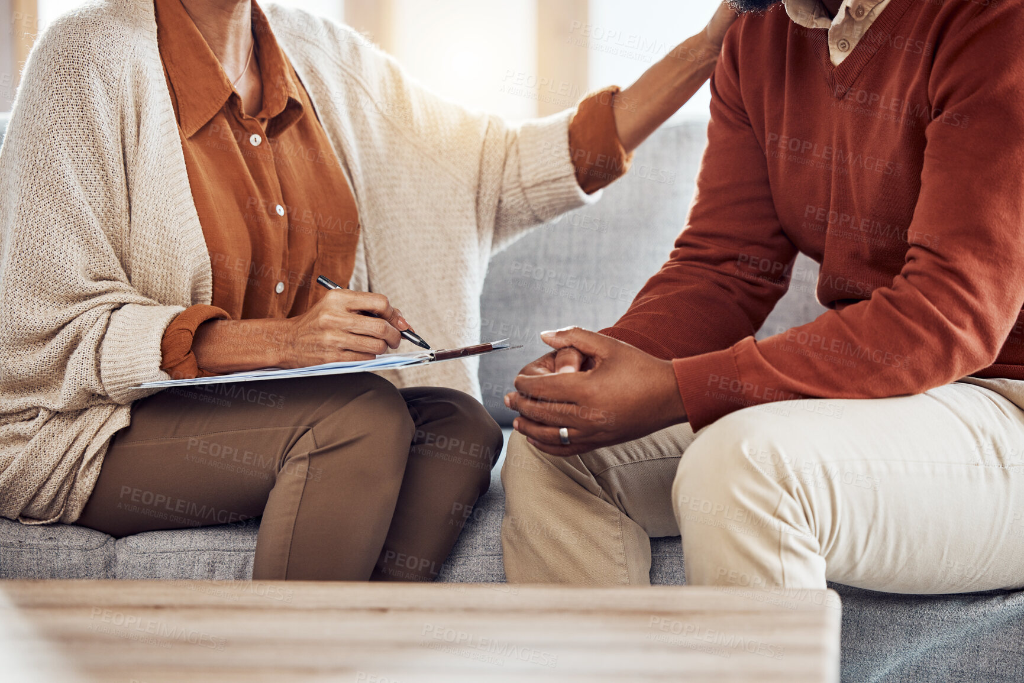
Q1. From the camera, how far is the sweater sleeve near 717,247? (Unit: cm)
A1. 105.1 centimetres.

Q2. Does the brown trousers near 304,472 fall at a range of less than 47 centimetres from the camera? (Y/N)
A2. N.

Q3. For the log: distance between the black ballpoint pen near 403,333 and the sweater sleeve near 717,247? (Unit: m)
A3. Just about 0.317 metres.

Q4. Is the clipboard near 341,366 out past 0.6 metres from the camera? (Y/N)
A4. Y.

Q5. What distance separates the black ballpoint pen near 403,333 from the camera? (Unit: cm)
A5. About 101.6 centimetres.

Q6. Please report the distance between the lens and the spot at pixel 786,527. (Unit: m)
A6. Its depth is about 0.740 metres.

